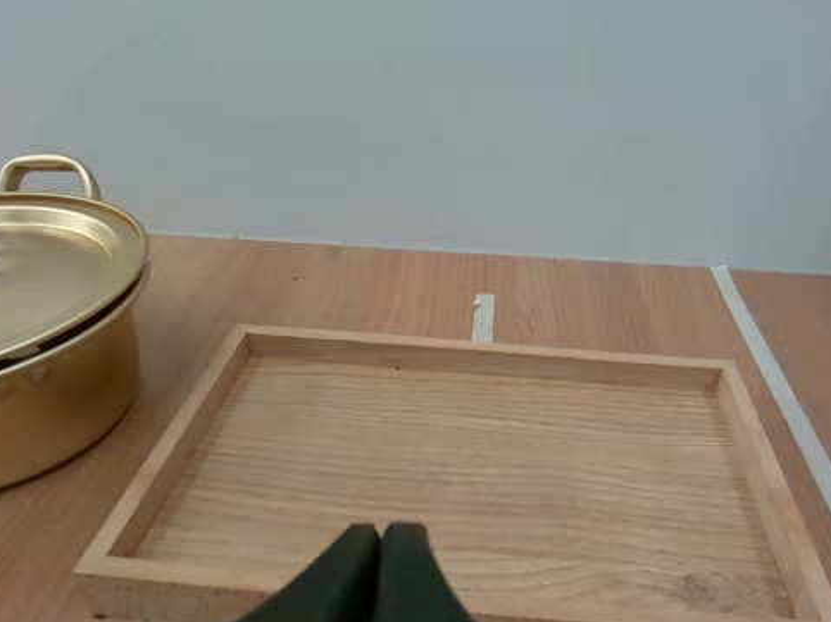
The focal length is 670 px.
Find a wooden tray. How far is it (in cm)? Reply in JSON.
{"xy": [600, 493], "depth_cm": 28.7}
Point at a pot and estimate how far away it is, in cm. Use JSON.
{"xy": [26, 285], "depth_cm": 28.3}
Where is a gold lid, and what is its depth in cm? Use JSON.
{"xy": [52, 255], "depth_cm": 30.6}
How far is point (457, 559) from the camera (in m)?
0.258
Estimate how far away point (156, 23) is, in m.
0.408
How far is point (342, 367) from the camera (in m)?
0.350
